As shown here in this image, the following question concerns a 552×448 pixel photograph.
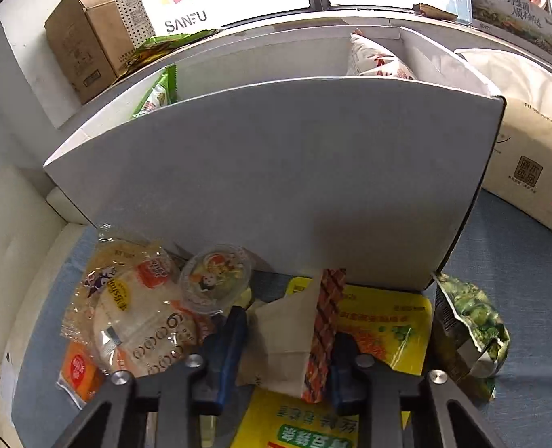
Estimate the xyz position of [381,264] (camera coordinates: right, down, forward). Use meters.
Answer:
(0.053, 0.020, 0.117)

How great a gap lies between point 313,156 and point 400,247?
5.8 centimetres

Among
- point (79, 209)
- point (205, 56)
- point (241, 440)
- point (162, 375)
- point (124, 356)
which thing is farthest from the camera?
point (205, 56)

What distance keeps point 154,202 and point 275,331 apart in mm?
95

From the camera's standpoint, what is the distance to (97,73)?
49.4 centimetres

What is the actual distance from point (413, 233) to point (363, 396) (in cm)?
6.6

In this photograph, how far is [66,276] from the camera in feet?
0.73

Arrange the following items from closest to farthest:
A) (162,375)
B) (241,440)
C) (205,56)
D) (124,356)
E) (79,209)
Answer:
(162,375) → (241,440) → (124,356) → (79,209) → (205,56)

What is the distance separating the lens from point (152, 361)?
115 mm

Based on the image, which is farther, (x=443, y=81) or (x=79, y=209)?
(x=79, y=209)

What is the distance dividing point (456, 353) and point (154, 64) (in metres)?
0.50

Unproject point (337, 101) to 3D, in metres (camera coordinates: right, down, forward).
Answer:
(0.017, -0.035, 0.063)

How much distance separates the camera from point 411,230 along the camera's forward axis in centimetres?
9.2

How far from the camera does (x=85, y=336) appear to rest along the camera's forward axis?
124 mm

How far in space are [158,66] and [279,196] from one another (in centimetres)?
39.1

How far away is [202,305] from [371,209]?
0.10m

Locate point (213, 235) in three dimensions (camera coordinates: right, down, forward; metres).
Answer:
(-0.036, 0.006, 0.140)

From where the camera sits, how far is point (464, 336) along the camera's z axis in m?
0.08

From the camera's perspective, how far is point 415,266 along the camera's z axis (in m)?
0.11

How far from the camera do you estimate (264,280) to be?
15.7cm

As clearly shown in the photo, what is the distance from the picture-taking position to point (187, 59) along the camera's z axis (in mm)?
243

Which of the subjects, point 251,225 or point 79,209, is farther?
point 79,209
